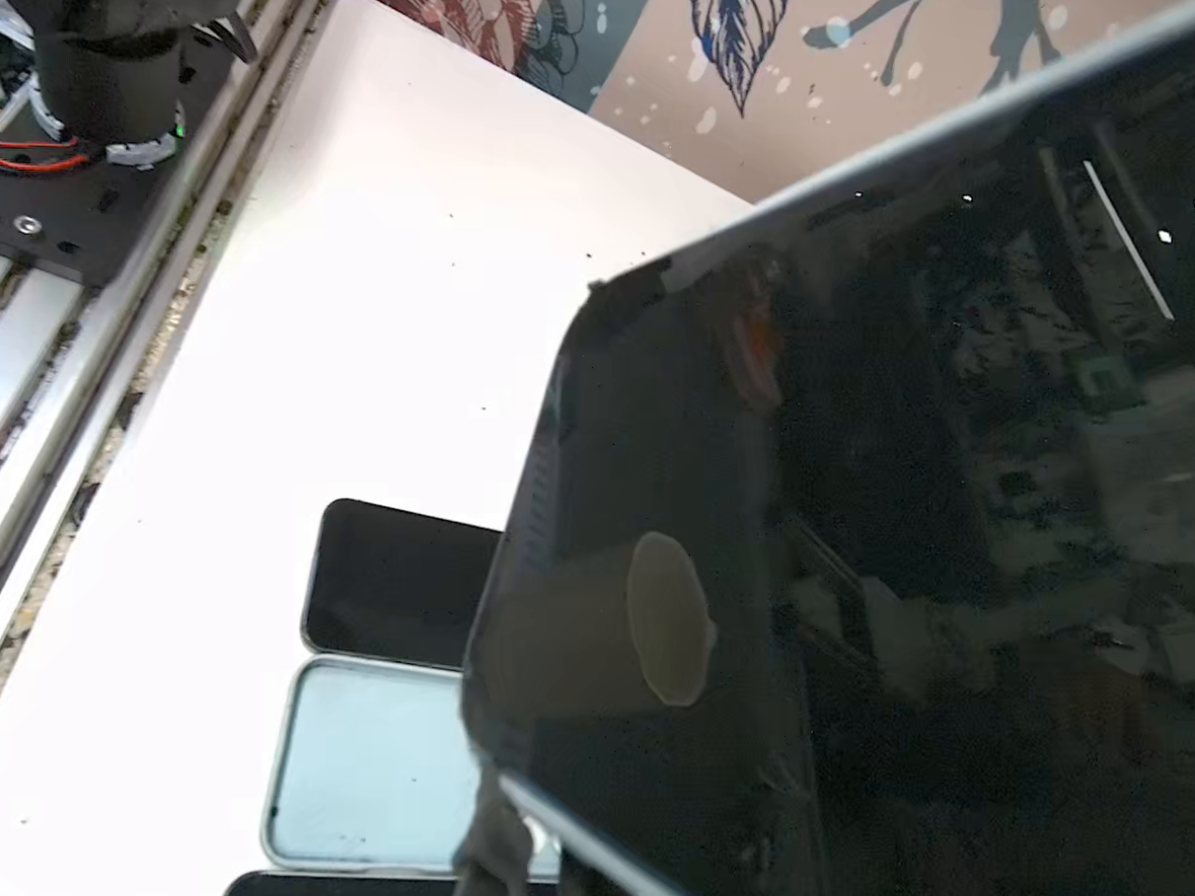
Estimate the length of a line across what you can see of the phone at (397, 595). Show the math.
Actual size ~ 6.8 cm
Edge pixels: (385, 658), (414, 513)
Size in the image = sqrt((414 - 385)**2 + (658 - 513)**2) = 148 px
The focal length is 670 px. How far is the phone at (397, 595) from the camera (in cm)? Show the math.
Depth = focal length * actual size / size in the image = 670 * 6.8 / 148 = 30.8 cm
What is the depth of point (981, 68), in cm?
62.7
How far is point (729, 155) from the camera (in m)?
0.711
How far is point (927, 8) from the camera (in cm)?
59.0
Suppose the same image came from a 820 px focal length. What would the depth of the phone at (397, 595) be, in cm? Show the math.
Depth = focal length * actual size / size in the image = 820 * 6.8 / 148 = 37.7 cm
